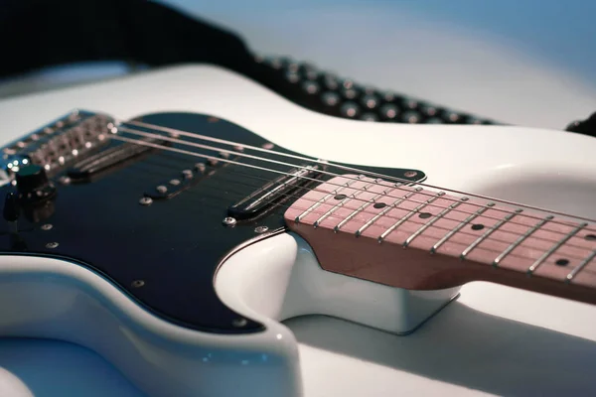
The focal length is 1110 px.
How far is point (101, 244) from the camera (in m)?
0.624
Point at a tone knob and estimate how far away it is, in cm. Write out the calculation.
Position in the image: (34, 184)
Edges: (19, 169), (48, 198)
Apparent size = √((48 − 19)² + (198 − 169)²) = 41 px
Real size ≈ 2.5 cm
Depth = focal length × real size ÷ apparent size = 1110 × 2.5 ÷ 41 = 67.7 cm
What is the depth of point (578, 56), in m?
0.918
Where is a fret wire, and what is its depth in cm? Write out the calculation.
Position in the image: (326, 198)
Edges: (294, 219), (362, 175)
Apparent size = √((362 − 294)² + (219 − 175)²) = 81 px
Real size ≈ 4.6 cm
Depth = focal length × real size ÷ apparent size = 1110 × 4.6 ÷ 81 = 63.0 cm
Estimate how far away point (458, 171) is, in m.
0.670
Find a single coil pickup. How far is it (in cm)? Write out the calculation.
Position in the image: (111, 160)
Edges: (69, 176), (166, 141)
Apparent size = √((166 − 69)² + (176 − 141)²) = 103 px
Real size ≈ 6.7 cm
Depth = focal length × real size ÷ apparent size = 1110 × 6.7 ÷ 103 = 72.2 cm
